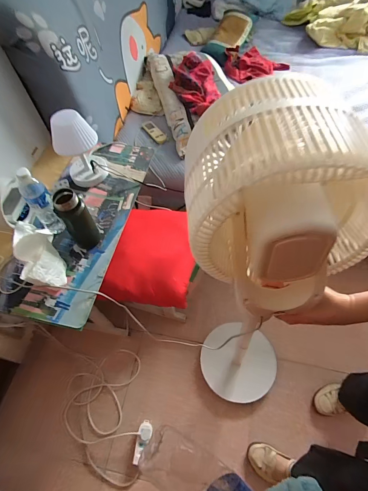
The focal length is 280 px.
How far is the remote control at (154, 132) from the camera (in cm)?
123.4
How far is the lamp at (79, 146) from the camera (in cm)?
87.4
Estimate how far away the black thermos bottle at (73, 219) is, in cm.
74.6
